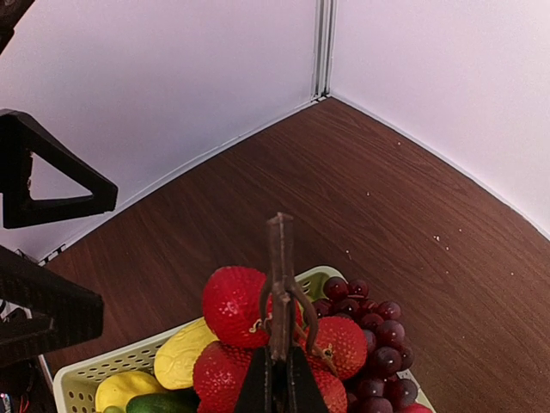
**Question:** Give me the depth of the basket at [77, 379]. Use m.
**Answer:** 0.20 m

**Question:** Give me the depth of the surface at [340, 143]. Use m.
**Answer:** 0.51 m

**Question:** Give me the depth of the surface at [272, 374]. Use m.
**Answer:** 0.08 m

**Question:** Give me the depth of the surface at [285, 14]. Use m.
**Answer:** 0.48 m

